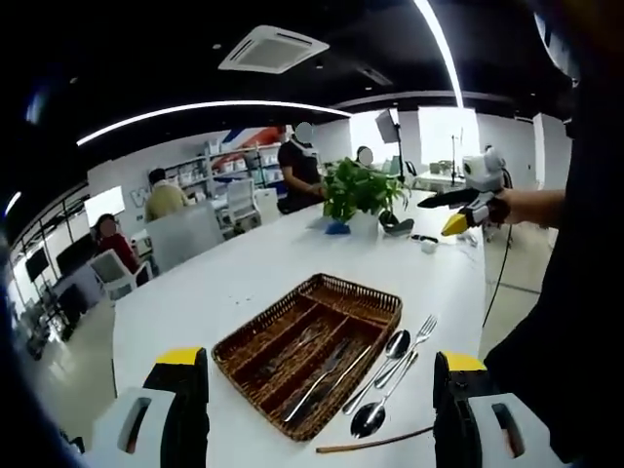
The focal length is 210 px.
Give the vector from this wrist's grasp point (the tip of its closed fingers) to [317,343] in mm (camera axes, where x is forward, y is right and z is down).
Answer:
(267, -10, 136)

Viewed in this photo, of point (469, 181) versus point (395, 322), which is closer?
point (469, 181)

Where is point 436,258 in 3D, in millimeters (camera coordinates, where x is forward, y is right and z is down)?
(645, 396, 23)

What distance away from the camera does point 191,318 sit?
0.483 m

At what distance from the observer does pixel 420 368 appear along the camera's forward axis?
1.008ft

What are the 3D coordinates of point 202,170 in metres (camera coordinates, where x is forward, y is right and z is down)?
(4.020, -2.909, -1.972)

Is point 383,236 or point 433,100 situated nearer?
point 383,236

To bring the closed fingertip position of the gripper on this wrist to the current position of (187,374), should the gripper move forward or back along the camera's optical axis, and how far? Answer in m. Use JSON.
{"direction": "back", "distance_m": 0.058}

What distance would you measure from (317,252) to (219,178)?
453.0 cm

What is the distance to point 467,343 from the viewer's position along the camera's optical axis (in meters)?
0.323

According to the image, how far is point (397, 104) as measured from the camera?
4082mm

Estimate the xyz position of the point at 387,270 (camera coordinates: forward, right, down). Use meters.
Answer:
(0.626, 0.202, 0.058)

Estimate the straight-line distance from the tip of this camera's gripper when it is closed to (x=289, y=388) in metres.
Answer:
0.252

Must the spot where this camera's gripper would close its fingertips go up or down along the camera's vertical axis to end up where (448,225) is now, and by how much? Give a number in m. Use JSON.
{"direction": "up", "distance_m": 0.091}

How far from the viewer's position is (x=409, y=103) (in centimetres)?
386.5

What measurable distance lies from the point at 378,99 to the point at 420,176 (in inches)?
108.91

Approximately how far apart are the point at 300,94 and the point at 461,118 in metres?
3.821

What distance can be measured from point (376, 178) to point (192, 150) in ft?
16.263

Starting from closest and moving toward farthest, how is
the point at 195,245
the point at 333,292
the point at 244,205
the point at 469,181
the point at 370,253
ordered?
the point at 469,181 → the point at 333,292 → the point at 370,253 → the point at 195,245 → the point at 244,205

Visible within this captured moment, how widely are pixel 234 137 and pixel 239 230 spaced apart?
10.313 feet

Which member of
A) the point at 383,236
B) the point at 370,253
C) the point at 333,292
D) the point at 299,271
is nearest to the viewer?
the point at 333,292

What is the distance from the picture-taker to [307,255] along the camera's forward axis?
0.779 metres

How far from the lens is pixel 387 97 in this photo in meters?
3.761

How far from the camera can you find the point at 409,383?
284 millimetres

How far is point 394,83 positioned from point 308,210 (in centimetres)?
438.6

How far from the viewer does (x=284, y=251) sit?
848mm

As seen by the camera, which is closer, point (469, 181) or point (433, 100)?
point (469, 181)
